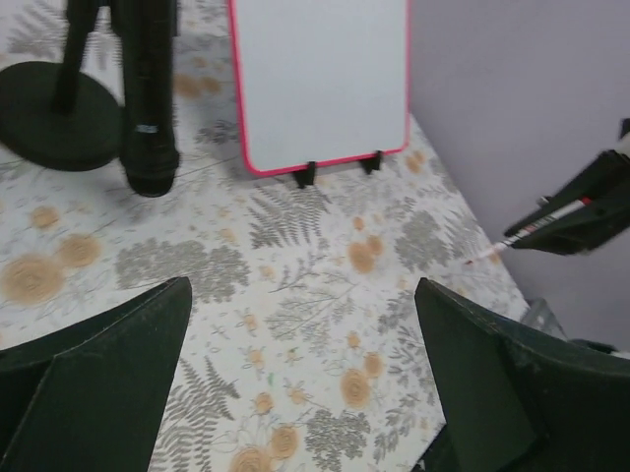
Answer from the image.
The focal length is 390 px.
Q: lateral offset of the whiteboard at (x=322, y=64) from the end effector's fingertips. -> 0.7 in right
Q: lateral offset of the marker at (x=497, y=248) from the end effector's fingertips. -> 8.4 in right
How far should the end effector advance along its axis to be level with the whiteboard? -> about 15.8 in
